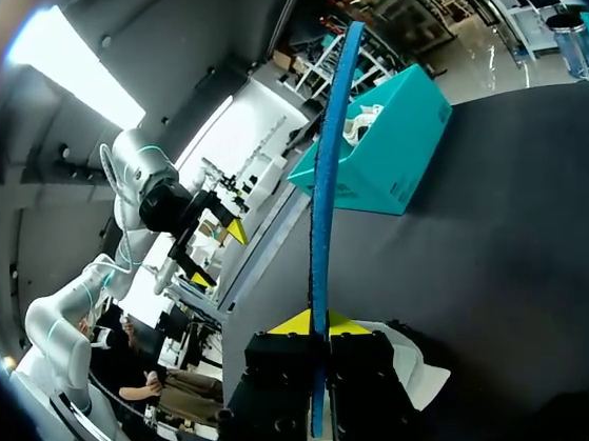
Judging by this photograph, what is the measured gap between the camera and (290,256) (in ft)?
2.202

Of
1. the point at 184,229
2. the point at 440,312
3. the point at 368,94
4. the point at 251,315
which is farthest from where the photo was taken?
the point at 251,315

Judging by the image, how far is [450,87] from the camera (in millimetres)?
1820

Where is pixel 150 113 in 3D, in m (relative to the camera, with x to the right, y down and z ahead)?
(-2.737, -1.984, 3.112)

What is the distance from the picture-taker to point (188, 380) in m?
1.034

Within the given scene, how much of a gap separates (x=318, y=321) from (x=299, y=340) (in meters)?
0.012

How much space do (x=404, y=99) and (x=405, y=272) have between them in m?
0.296

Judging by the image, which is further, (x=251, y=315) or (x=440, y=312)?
(x=251, y=315)

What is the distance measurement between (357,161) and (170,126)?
499.8 cm

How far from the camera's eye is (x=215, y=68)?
392.0 centimetres

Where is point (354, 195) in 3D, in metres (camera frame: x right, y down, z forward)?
(0.113, -0.049, 0.408)

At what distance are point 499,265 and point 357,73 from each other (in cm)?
374.8

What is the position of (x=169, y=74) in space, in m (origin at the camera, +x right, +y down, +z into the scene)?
(-2.273, -2.537, 2.773)

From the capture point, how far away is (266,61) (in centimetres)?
420.8

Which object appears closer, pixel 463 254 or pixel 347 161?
pixel 463 254

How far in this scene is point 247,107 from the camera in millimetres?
4384

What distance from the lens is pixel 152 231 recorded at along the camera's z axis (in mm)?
288

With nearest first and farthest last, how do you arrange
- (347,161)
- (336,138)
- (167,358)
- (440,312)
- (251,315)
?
1. (336,138)
2. (440,312)
3. (347,161)
4. (251,315)
5. (167,358)

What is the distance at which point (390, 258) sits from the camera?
31.0 centimetres

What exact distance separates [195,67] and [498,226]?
4.896 m

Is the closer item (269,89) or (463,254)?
(463,254)

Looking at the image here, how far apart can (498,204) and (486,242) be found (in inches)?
2.19

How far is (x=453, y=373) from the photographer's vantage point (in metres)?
0.131
